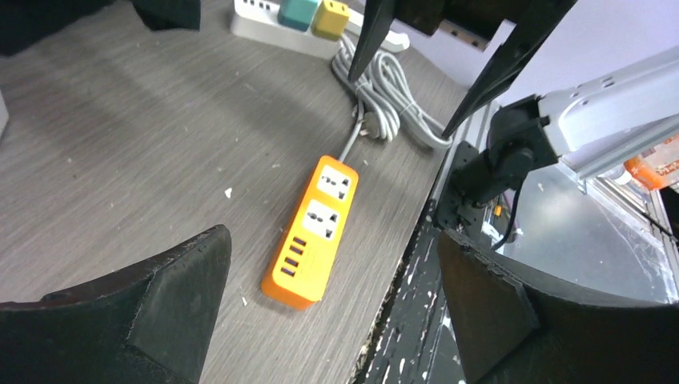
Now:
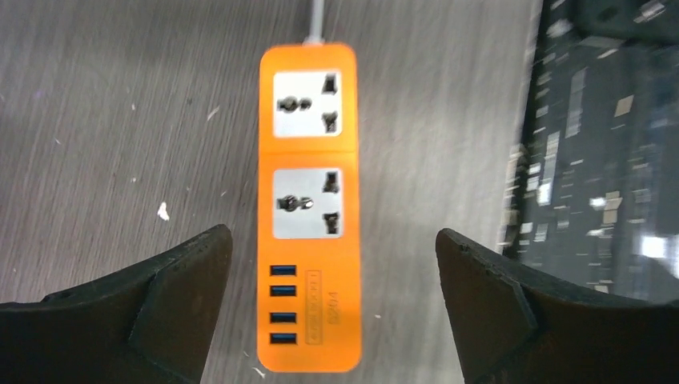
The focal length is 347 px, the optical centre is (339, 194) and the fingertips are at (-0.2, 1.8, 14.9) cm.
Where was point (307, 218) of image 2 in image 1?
[319, 226]
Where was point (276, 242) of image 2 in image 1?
[301, 228]
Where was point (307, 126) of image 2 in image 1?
[331, 191]
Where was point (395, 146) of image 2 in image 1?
[354, 226]
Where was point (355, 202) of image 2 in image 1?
[341, 231]
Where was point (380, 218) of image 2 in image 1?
[340, 250]
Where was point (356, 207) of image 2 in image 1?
[340, 233]
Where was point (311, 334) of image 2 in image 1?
[302, 275]
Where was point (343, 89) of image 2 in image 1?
[350, 187]
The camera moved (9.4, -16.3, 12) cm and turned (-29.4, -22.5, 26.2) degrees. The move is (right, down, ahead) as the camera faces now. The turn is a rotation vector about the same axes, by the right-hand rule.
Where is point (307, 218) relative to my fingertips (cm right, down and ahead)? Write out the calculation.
Same point in image 1: (319, 226)
Lens distortion: small
With the camera's turn undone = (319, 226) rotated by (29.4, 22.5, -26.2) degrees = (436, 10)
Shift in y = 10 − 218 = -208 px
Pixels from centre = 10 − 194 = -184 px
Depth = (focal length × move down − pixels from centre × move ahead) / shift = (347 × (-16.3) − (-184) × 12) / (-208) = (-5656.1 − (-2208)) / (-208) = -3448.1 / (-208) = 16.6 cm
Right of the camera = (x − centre x) × depth / focal length = (307 − 339) × 16.6 / 347 = -1.5 cm
Down from the camera = (y − centre y) × depth / focal length = (218 − 194) × 16.6 / 347 = 1.1 cm
From the fingertips = (right, down, depth) − fingertips = (-1.5, 1.1, 16.6) − (-0.2, 1.8, 14.9) = (-1.3, -0.7, 1.7) cm
If I closed now, would that point be between the fingertips? no
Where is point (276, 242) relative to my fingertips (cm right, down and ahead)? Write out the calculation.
Same point in image 1: (301, 228)
Lens distortion: small
With the camera's turn undone = (301, 228) rotated by (29.4, 22.5, -26.2) degrees = (417, 24)
Shift in y = 24 − 242 = -218 px
Pixels from centre = 24 − 194 = -170 px
Depth = (focal length × move down − pixels from centre × move ahead) / shift = (347 × (-16.3) − (-170) × 12) / (-218) = (-5656.1 − (-2040)) / (-218) = -3616.1 / (-218) = 16.6 cm
Right of the camera = (x − centre x) × depth / focal length = (276 − 339) × 16.6 / 347 = -3.0 cm
Down from the camera = (y − centre y) × depth / focal length = (242 − 194) × 16.6 / 347 = 2.3 cm
From the fingertips = (right, down, depth) − fingertips = (-3.0, 2.3, 16.6) − (-0.2, 1.8, 14.9) = (-2.8, 0.5, 1.7) cm
If I closed now, would that point be between the fingertips? maybe
